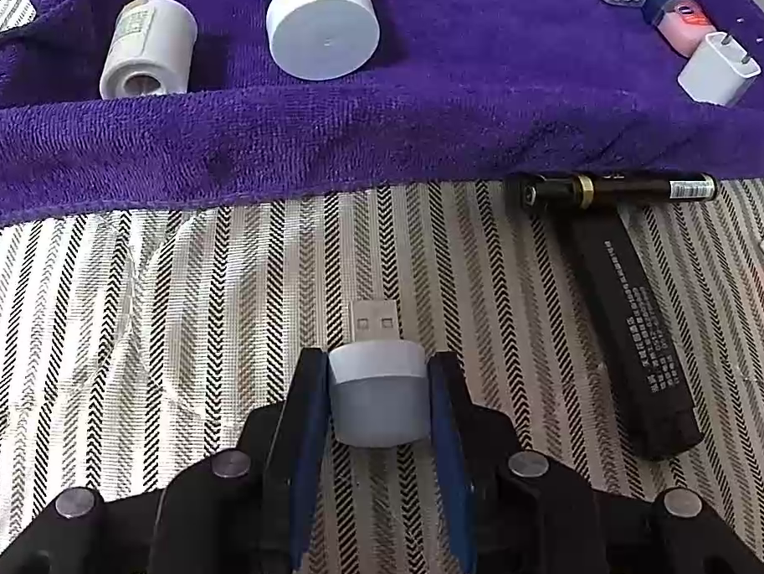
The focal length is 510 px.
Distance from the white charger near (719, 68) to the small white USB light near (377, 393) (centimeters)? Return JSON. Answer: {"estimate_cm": 19.6}
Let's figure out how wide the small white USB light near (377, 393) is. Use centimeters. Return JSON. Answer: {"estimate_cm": 2.1}
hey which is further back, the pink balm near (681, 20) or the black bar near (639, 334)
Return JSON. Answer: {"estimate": "pink balm"}
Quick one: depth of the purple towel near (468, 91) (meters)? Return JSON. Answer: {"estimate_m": 0.131}
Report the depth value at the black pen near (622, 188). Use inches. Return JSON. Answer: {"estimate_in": 5.7}
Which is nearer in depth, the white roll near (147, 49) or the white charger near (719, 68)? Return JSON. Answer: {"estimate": "white roll"}
